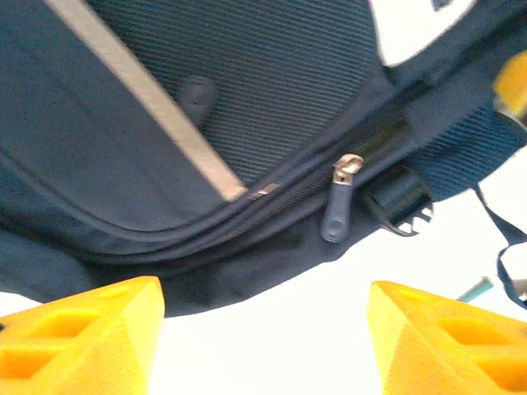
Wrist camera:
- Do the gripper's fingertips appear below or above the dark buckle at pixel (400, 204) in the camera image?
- below
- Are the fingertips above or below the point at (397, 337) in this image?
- above
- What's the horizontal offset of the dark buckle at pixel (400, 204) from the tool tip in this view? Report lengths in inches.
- right by 2.8 in
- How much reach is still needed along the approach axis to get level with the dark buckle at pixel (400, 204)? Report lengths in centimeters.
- 7.7 cm
